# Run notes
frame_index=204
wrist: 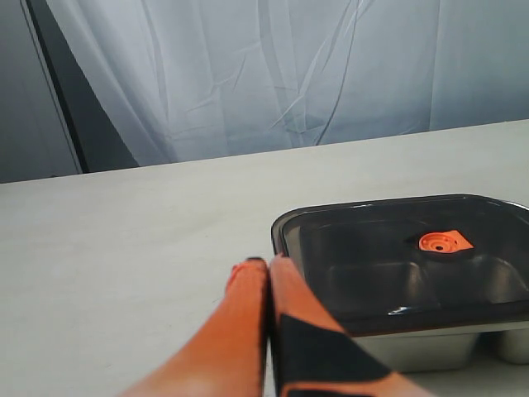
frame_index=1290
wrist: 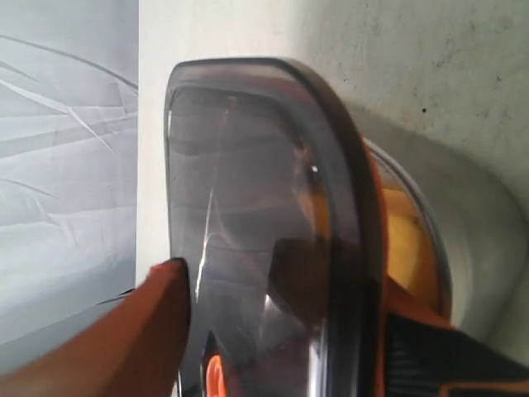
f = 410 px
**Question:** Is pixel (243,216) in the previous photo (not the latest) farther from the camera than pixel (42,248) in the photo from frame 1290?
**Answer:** no

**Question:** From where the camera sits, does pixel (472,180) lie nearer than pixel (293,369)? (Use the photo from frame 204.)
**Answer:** no

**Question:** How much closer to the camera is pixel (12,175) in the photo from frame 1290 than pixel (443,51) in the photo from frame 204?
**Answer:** 189mm

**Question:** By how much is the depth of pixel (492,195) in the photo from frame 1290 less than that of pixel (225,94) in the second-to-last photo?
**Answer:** 604mm

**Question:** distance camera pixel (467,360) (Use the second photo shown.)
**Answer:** 68mm

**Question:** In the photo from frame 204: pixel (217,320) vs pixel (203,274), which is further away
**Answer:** pixel (203,274)

